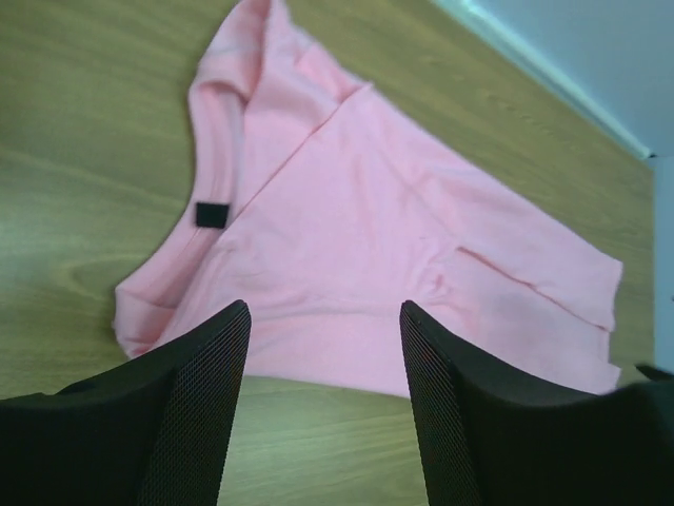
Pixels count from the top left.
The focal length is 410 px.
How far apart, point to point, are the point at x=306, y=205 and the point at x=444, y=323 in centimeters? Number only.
17.8
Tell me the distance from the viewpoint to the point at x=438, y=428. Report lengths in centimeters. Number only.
9.2
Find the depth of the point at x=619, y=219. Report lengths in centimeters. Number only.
64.2
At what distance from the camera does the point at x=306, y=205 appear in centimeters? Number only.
30.2
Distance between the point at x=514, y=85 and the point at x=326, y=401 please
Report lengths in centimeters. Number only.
41.7
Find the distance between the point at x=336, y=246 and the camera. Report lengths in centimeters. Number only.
31.5
